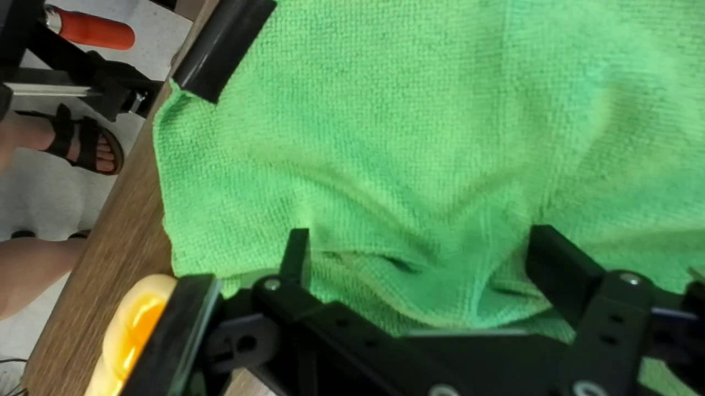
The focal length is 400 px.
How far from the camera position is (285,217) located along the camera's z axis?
164 millimetres

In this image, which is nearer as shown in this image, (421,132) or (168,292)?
(421,132)

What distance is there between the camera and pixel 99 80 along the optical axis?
226mm

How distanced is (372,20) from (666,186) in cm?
11.9

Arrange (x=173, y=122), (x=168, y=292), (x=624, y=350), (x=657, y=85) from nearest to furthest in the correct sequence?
(x=624, y=350) → (x=657, y=85) → (x=173, y=122) → (x=168, y=292)

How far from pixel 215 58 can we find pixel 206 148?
37mm

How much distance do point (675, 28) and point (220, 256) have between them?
0.186 m

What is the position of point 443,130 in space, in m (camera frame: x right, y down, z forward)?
(0.034, -0.027, 0.154)

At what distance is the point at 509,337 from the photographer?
95 mm

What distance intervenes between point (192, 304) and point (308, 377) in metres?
0.034

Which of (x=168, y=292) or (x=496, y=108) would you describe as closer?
(x=496, y=108)

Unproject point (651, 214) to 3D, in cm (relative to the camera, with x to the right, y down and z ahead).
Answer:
(10.4, 0.5, 14.2)

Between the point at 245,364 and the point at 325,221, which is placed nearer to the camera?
the point at 245,364

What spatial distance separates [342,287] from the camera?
0.167 m

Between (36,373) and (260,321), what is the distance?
0.219 meters

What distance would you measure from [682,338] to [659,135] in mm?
66

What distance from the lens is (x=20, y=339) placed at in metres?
1.117

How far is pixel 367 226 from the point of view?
0.162 metres

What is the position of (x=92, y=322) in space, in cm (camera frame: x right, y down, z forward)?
(-14.4, 6.8, 22.2)

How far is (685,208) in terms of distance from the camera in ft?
0.457

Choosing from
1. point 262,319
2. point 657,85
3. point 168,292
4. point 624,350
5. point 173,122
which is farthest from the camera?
point 168,292

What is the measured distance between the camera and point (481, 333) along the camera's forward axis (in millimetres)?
97

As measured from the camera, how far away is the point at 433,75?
0.149 meters
